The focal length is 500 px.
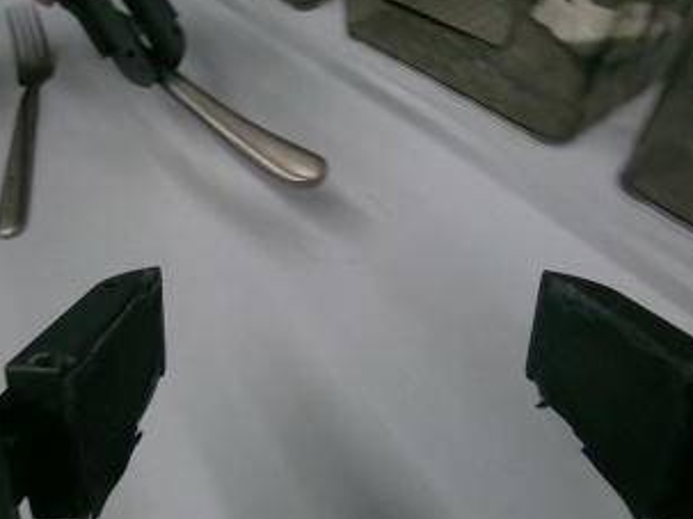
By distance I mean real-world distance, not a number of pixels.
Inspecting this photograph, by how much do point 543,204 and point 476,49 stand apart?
0.250 feet

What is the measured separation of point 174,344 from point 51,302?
5.9 centimetres

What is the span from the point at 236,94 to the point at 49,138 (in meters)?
0.105

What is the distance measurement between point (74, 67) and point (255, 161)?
19.0 cm

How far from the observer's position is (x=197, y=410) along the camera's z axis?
15.7 cm

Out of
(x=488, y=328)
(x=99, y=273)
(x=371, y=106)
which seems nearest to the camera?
(x=488, y=328)

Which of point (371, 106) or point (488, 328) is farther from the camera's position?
point (371, 106)

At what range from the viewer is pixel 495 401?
0.507 ft

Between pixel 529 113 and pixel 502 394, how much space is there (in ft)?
0.411

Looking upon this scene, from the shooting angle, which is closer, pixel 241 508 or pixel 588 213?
pixel 241 508

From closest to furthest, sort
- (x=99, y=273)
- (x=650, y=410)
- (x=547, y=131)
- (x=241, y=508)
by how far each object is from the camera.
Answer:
(x=650, y=410) < (x=241, y=508) < (x=99, y=273) < (x=547, y=131)

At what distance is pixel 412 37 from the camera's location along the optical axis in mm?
250

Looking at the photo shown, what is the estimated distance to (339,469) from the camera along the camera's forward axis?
144 millimetres

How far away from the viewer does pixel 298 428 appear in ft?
0.498

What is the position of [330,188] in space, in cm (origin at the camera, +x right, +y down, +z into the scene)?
(-0.7, -3.1, 21.5)

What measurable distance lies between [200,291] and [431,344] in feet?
0.285

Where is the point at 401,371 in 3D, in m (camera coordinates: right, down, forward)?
(0.017, 0.036, 0.162)

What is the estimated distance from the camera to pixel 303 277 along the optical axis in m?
0.187

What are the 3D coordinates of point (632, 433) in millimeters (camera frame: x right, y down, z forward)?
(40, 25, 75)

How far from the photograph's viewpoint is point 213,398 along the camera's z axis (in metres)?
0.159

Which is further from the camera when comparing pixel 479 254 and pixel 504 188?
pixel 504 188

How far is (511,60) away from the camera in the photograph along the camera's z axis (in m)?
0.212

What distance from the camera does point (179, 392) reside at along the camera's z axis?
16.1 cm
